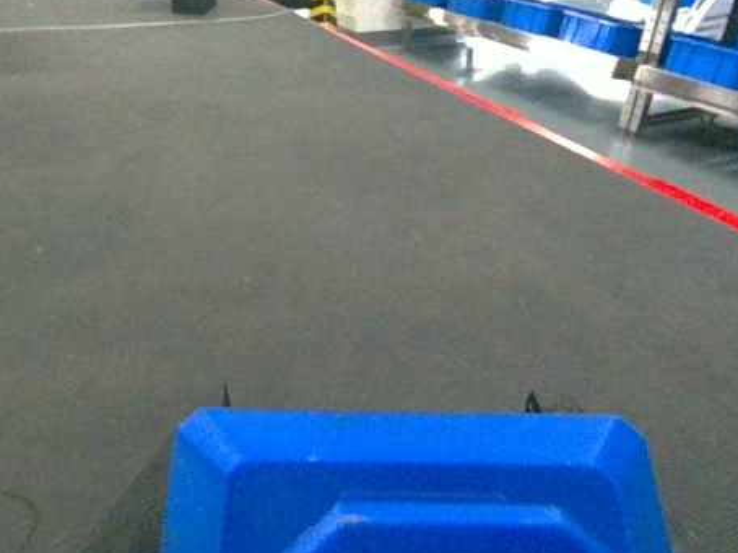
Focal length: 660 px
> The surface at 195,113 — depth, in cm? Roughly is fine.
Roughly 87 centimetres
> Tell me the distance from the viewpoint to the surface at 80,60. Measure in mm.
Roughly 1065 millimetres
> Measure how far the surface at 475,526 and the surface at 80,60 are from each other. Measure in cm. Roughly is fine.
Roughly 118 centimetres
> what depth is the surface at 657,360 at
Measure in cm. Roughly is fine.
Roughly 48 centimetres
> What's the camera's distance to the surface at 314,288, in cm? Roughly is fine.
Roughly 52 centimetres
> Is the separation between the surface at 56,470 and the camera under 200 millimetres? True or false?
False
